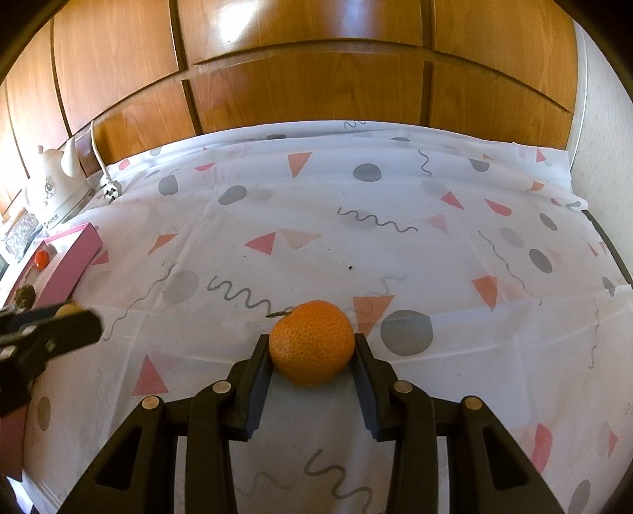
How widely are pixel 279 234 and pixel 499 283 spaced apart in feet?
0.558

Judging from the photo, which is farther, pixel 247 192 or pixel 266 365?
pixel 247 192

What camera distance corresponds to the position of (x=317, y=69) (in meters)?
0.264

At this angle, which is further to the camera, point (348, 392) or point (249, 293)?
point (249, 293)

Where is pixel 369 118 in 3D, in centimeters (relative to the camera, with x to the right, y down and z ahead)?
(9.2, -24.7, 31.8)

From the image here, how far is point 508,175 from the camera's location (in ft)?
0.658

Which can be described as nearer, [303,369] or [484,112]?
[303,369]

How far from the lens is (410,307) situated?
0.436 ft

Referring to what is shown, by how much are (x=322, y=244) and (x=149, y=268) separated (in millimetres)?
142

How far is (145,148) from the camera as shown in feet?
1.149

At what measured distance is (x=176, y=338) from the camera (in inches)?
5.01

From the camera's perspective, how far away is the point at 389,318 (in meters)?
0.129

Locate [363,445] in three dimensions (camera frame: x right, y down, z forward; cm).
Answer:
(2.3, 7.4, 8.6)

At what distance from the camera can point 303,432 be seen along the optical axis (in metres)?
0.092

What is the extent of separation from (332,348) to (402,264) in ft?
0.297

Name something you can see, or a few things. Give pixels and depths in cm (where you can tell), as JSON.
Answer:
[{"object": "yellow fruit", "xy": [66, 308]}, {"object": "orange", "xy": [312, 341], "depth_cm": 9.2}]

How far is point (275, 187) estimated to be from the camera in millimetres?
229

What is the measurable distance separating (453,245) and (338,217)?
9.6 centimetres
